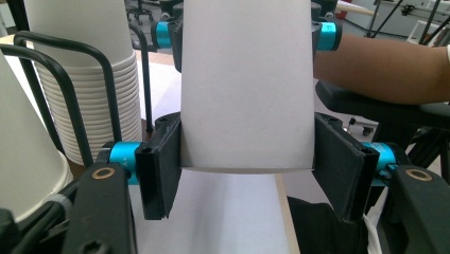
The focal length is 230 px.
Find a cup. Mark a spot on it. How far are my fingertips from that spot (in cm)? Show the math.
Where the fingertips would meet: at (244, 142), depth ~ 11.4 cm
Cup: at (244, 79), depth ~ 8.8 cm
Ahead = object depth - fingertip depth = 8.8 - 11.4 = -2.6 cm
Right of the fingertips ~ -0.2 cm
Down from the fingertips ~ -2.6 cm
Distance = sqrt(ahead**2 + right**2 + down**2) = sqrt((-2.6)**2 + (-0.2)**2 + (-2.6)**2) = 3.7 cm
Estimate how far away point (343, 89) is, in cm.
35.1
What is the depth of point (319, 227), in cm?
32.3
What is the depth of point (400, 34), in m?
3.314
